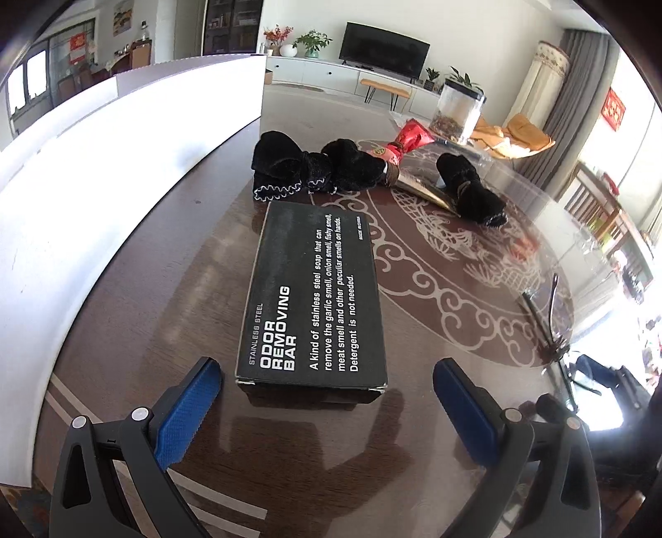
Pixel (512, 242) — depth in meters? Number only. 0.243
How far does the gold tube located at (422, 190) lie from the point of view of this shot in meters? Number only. 0.233
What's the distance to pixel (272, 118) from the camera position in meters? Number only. 0.311
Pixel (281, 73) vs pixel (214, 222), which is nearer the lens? pixel (214, 222)
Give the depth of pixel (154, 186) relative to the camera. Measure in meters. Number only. 0.161
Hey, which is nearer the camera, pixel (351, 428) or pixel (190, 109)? pixel (351, 428)
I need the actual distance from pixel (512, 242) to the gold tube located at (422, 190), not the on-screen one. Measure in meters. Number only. 0.136
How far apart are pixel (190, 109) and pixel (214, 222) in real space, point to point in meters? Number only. 0.114
